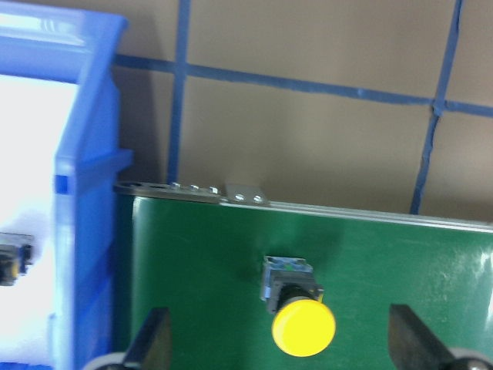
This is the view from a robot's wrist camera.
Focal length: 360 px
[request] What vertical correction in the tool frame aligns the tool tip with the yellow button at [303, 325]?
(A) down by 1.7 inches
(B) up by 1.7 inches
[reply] A
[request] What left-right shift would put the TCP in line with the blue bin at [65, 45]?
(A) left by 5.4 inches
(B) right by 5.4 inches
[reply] A
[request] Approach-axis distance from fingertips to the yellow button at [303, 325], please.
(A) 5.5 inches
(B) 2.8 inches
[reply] B
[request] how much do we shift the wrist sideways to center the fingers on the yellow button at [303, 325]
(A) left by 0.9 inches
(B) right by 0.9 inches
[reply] B
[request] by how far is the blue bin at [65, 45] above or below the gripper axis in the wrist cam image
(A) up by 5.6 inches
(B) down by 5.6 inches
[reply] A
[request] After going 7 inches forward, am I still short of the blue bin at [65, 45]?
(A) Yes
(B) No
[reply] B
